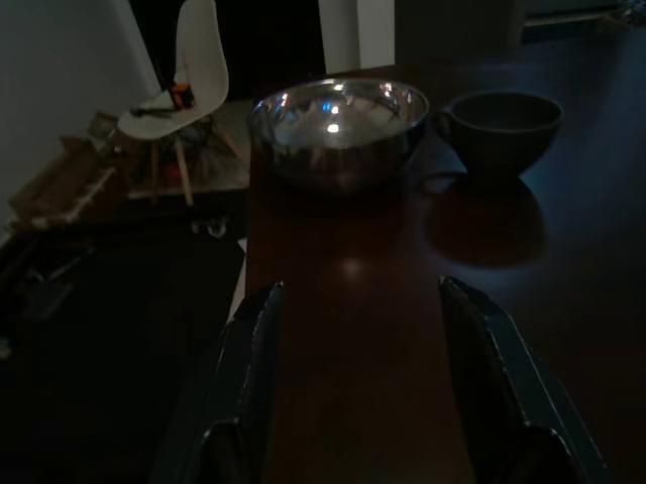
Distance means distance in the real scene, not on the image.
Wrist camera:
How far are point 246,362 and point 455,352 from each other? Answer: About 5.0 centimetres, straight-line.
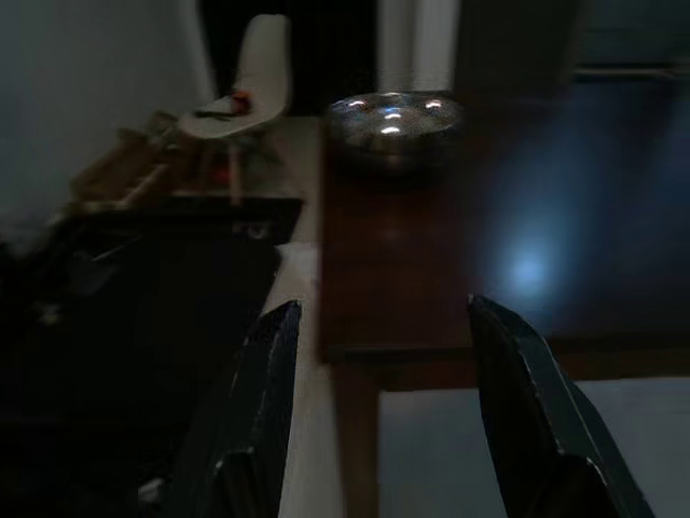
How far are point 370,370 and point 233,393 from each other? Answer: About 23.7 centimetres, straight-line.
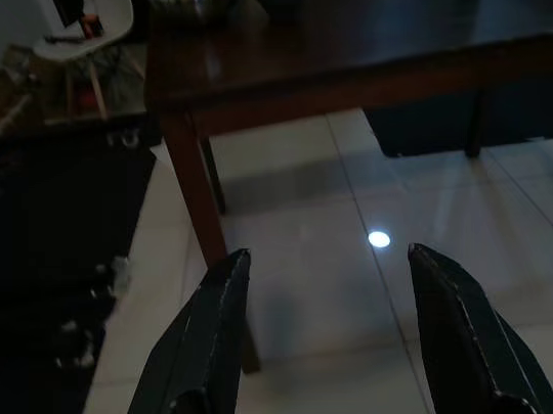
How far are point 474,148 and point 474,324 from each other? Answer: About 151.2 centimetres, straight-line.
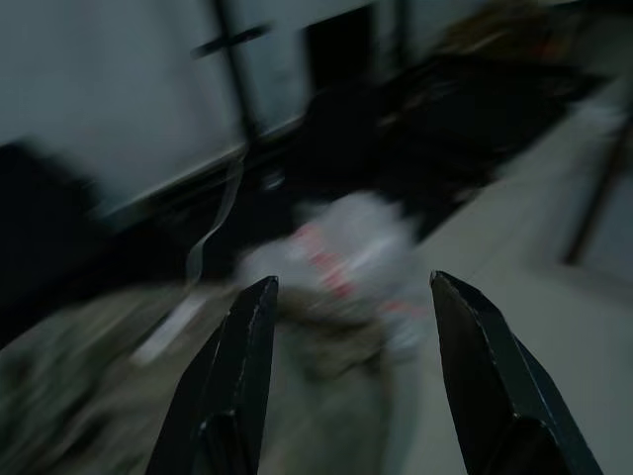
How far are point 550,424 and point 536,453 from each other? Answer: About 0.5 centimetres, straight-line.
